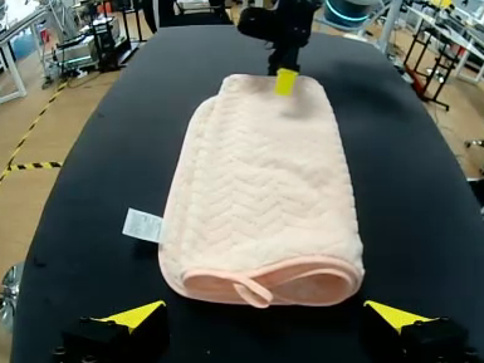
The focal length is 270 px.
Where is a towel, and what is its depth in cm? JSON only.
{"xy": [263, 190], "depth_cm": 27.1}
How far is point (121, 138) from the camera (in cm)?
35.8
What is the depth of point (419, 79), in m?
1.989
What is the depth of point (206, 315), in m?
0.239
